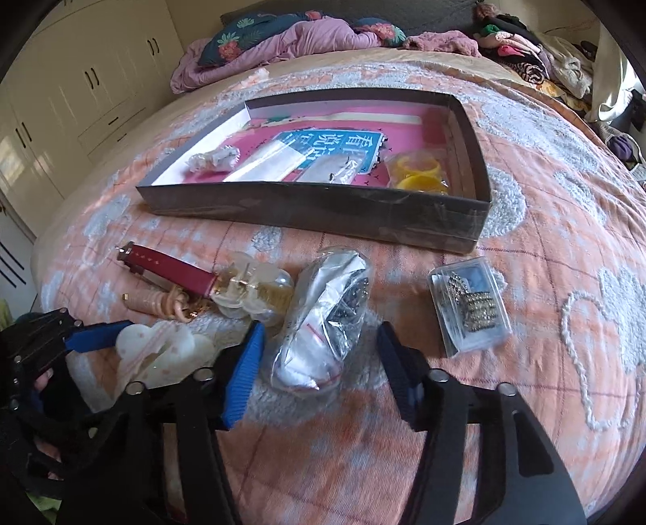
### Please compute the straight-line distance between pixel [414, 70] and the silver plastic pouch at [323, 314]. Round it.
Around 68 centimetres.

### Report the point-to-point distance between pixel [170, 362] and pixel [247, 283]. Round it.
Roughly 6 centimetres in a straight line.

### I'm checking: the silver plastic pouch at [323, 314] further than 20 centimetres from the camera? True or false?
false

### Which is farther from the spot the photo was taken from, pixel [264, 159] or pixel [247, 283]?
Pixel [264, 159].

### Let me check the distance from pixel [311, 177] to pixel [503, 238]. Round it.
Looks like 14 centimetres.

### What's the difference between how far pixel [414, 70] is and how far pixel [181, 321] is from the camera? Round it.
Estimated 32 centimetres.

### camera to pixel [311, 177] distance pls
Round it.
Approximately 18 centimetres.

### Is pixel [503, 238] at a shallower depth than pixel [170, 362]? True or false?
false

